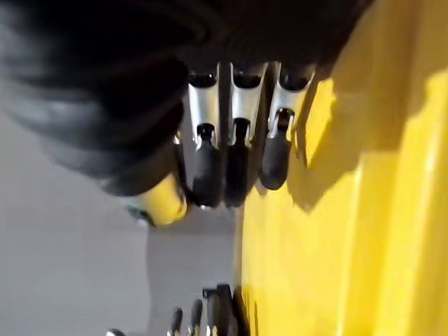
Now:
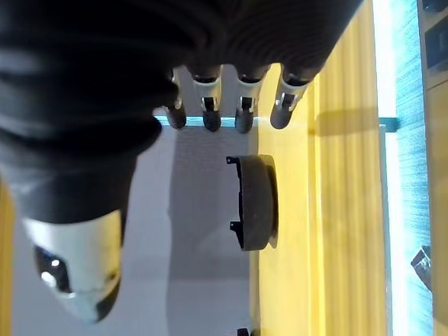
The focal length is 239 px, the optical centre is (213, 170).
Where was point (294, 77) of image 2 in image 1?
on the gripper
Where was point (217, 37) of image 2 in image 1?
on the gripper
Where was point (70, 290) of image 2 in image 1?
on the gripper
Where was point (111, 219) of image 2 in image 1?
on the gripper
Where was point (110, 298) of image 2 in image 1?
on the gripper
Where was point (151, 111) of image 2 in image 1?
on the gripper
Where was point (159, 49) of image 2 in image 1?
on the gripper
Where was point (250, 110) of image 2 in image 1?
on the gripper
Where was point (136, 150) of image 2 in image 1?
on the gripper
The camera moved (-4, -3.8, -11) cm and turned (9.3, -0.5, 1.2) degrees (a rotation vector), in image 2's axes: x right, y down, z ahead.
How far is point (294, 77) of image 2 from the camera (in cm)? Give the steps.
Match in image 1: it moves with the camera, so can't triangulate
Depth by eye ≈ 10.9 cm
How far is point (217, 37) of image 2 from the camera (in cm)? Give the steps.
Match in image 1: it moves with the camera, so can't triangulate
Depth by eye ≈ 7.7 cm
